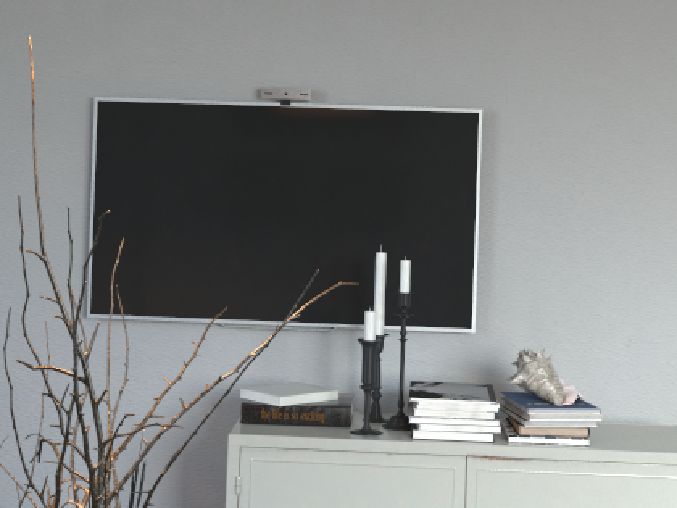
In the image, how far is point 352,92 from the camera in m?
3.92

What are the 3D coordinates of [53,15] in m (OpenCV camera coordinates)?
(-0.79, -0.66, 3.94)

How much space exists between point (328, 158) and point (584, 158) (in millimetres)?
701

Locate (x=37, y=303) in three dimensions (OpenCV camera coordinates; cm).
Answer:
(-84, 14, 399)

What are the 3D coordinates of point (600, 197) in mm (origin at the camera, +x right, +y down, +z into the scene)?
(716, -155, 3907)

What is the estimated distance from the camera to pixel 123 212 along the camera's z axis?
154 inches

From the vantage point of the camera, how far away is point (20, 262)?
3985 mm

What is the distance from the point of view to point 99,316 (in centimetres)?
394

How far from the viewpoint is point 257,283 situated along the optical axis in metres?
3.92

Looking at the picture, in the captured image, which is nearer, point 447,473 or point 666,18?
point 447,473

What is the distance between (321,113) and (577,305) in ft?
2.87

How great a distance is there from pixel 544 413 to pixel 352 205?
806 millimetres

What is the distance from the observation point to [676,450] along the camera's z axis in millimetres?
3460

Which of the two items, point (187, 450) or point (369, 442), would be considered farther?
point (187, 450)

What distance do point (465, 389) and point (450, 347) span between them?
1.08ft

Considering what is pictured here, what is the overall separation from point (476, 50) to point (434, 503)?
1.24m

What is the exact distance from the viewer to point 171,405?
3.99 meters

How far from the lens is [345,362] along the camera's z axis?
3.96 m

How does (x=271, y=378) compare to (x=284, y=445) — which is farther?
(x=271, y=378)

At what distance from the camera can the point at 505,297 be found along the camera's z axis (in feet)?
12.9

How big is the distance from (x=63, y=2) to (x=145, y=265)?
2.51ft
